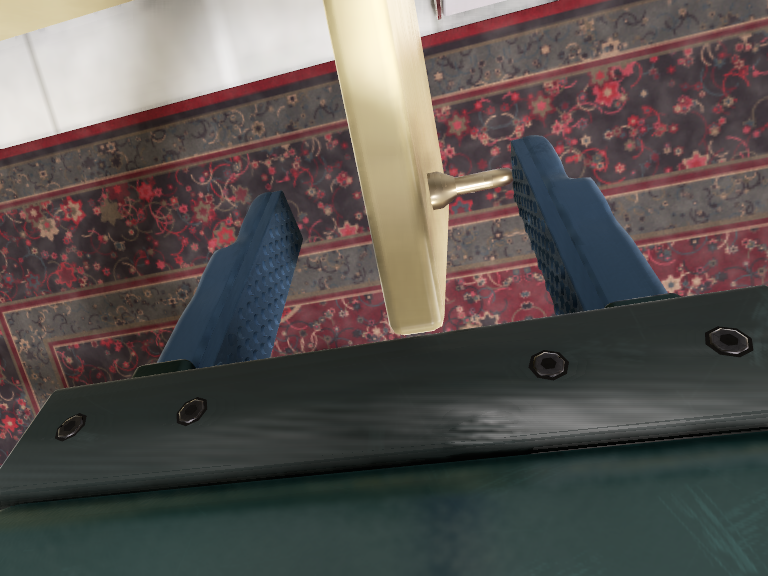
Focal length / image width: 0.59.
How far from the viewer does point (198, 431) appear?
6.5cm

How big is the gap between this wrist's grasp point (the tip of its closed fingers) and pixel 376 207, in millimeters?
21

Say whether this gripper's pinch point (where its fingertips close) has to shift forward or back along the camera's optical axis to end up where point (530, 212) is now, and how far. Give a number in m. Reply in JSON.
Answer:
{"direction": "back", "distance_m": 0.028}

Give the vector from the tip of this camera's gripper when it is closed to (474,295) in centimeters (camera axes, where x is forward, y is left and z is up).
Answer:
(77.0, -17.5, -4.5)

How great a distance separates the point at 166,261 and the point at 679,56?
1.040 metres

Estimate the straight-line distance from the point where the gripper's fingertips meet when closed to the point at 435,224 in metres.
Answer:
0.035

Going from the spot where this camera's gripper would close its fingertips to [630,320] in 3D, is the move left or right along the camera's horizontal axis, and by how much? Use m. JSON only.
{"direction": "right", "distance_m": 0.028}

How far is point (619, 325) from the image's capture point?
6.1 cm

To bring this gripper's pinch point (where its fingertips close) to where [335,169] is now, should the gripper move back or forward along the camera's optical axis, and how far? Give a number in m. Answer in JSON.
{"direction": "forward", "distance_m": 0.752}

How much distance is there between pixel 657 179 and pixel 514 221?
0.255 metres

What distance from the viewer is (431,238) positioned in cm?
14.0

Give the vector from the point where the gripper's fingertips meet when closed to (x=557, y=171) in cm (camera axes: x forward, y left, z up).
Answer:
(-3.2, -3.9, -0.1)

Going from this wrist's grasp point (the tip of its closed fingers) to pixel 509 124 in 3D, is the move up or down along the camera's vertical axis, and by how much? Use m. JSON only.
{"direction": "up", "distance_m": 0.265}

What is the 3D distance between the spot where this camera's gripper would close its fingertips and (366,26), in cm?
4.8

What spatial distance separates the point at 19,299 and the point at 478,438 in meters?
1.322

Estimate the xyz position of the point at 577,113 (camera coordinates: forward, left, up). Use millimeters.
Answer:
(821, -342, 308)

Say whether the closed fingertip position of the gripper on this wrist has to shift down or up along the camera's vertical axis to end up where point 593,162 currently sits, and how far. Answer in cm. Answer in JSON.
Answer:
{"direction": "up", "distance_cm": 19.5}

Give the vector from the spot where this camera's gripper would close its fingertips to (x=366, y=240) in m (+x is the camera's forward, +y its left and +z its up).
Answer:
(0.775, 0.039, 0.064)

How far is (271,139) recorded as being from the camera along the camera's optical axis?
0.905 m

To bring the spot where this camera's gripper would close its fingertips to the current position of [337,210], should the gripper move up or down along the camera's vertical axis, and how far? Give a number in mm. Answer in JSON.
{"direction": "up", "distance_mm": 123}
